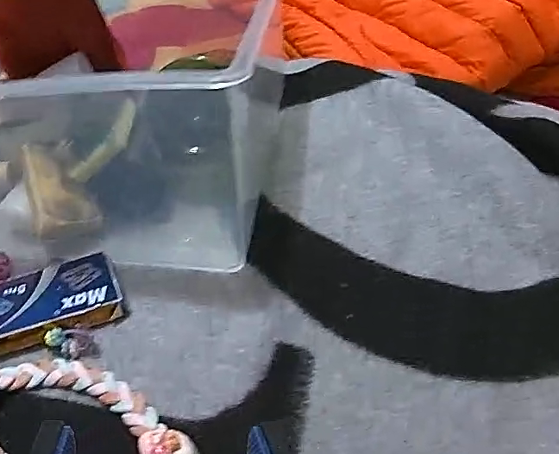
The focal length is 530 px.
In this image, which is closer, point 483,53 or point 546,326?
point 546,326

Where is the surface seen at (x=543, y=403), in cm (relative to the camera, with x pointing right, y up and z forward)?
(8.1, -4.7, 13.8)

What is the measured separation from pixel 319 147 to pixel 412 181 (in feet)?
0.148

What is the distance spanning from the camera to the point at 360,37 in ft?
1.460

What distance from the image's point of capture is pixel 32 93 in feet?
0.441

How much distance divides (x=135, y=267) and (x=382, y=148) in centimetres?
11.7

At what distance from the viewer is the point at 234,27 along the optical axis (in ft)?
0.892

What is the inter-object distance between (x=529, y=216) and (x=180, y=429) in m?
0.152

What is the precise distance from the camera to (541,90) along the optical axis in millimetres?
483

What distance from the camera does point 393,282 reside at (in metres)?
0.174

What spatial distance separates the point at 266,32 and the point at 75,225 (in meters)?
0.090

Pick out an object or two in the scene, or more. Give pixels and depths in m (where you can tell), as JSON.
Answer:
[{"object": "braided pink-and-white ring", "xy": [79, 450]}, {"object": "blue Max box", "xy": [51, 295], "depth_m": 0.159}, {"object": "grey blanket", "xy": [468, 288], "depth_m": 0.172}]

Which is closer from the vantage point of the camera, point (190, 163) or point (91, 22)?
point (190, 163)

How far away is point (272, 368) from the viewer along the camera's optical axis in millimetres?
148

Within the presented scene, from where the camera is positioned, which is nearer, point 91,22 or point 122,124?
point 122,124

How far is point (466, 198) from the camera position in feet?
0.667

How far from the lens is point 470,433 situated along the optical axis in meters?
0.132

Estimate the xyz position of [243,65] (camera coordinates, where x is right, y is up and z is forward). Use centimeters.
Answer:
(-0.8, 4.2, 13.4)
